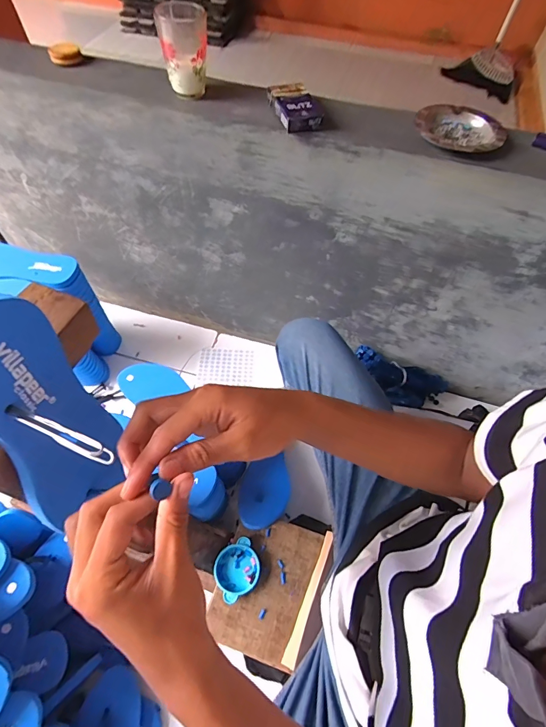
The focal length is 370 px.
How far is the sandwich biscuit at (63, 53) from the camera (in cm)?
59.6
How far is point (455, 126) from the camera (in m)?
0.495
